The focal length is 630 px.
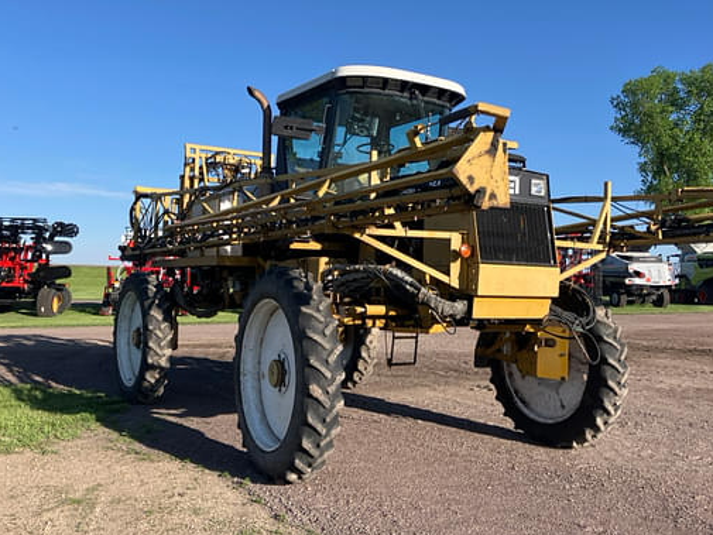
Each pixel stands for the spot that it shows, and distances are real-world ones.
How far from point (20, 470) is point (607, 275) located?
84.1ft

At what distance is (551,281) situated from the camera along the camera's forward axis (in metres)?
4.82

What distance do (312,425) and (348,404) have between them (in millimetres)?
3121

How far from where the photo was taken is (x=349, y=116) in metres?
5.65

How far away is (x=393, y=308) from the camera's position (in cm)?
506

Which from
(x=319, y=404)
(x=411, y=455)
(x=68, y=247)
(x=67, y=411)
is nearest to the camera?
(x=319, y=404)

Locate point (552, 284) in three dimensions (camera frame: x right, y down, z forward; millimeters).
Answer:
(1498, 128, 4822)

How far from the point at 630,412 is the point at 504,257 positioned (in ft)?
10.9

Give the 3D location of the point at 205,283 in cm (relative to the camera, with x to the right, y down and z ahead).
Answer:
(-179, 18, 740)

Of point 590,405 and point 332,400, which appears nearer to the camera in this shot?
point 332,400

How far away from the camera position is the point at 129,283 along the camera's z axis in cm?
777

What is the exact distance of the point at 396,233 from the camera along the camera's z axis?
445 cm

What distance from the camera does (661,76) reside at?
4189 centimetres

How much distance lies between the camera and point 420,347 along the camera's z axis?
13.0 metres

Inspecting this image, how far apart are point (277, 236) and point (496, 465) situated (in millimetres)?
2468

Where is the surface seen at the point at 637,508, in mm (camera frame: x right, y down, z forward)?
(1757, 1509, 3979)

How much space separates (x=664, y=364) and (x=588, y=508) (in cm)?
780

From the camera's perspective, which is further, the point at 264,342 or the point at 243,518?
the point at 264,342

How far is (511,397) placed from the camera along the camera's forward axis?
592cm

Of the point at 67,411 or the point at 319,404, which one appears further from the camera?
the point at 67,411

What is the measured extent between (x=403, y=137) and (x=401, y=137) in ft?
0.07

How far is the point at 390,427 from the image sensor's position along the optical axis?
19.9 ft

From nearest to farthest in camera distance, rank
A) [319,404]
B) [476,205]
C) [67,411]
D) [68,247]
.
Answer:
[476,205] < [319,404] < [67,411] < [68,247]
